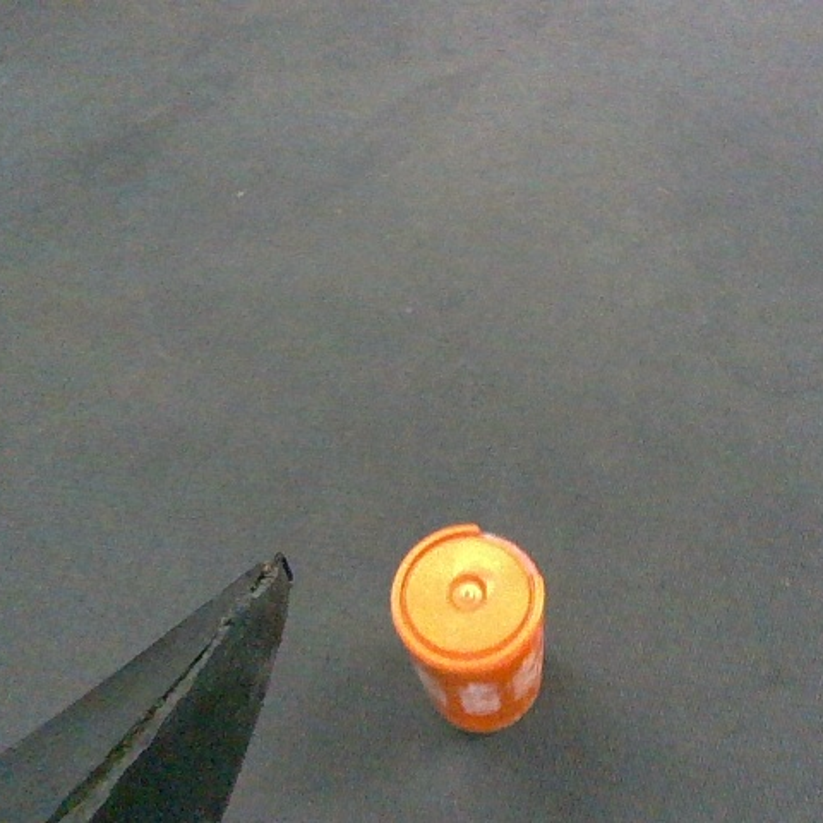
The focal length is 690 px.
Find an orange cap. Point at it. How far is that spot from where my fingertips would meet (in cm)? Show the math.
Where the fingertips would meet: pixel (547, 583), depth ≈ 10.1 cm
Orange cap: pixel (467, 599), depth ≈ 20.5 cm
Forward = object depth − fingertip depth = 20.5 − 10.1 = 10.4 cm
Right of the fingertips ≈ -1.5 cm
Down from the fingertips ≈ 2.8 cm
Straight-line distance = √(forward² + right² + down²) = √(10.4² + (-1.5)² + 2.8²) = 10.9 cm
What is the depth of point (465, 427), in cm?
34.8
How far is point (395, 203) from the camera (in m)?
0.481
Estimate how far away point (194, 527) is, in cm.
31.8
